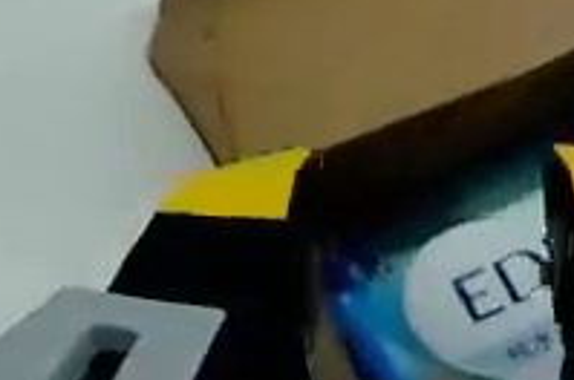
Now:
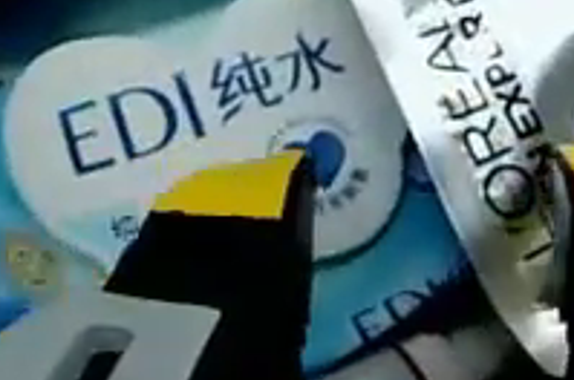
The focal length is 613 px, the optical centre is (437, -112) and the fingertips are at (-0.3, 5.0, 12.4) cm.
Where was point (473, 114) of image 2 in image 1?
out of view
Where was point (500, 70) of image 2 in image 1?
out of view
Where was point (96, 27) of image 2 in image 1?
[468, 212]
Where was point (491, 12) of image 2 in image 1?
out of view
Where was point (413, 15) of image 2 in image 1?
out of view
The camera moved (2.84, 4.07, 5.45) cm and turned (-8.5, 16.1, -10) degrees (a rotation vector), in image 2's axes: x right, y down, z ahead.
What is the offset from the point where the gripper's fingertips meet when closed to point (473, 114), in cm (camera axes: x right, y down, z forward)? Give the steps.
Match in image 1: out of view, so can't triangulate
Estimated depth ≈ 12.8 cm
Right of the camera ≈ 0.8 cm
Down from the camera ≈ 5.0 cm
Offset = (right, down, depth) − fingertips = (0.8, 5.0, 12.8) − (-0.3, 5.0, 12.4) = (1.1, 0.0, 0.4) cm
Between the fingers? yes
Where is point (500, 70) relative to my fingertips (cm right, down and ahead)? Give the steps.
Match in image 1: out of view, so can't triangulate
Estimated depth ≈ 13.7 cm
Right of the camera ≈ 1.5 cm
Down from the camera ≈ 4.2 cm
Offset = (right, down, depth) − fingertips = (1.5, 4.2, 13.7) − (-0.3, 5.0, 12.4) = (1.8, -0.8, 1.3) cm
Between the fingers? maybe
